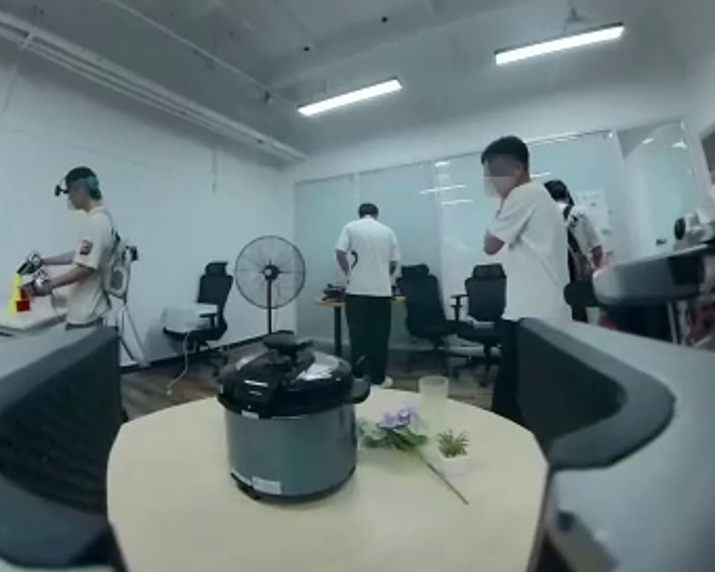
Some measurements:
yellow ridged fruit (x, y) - not in frame
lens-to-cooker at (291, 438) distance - 53.9 cm
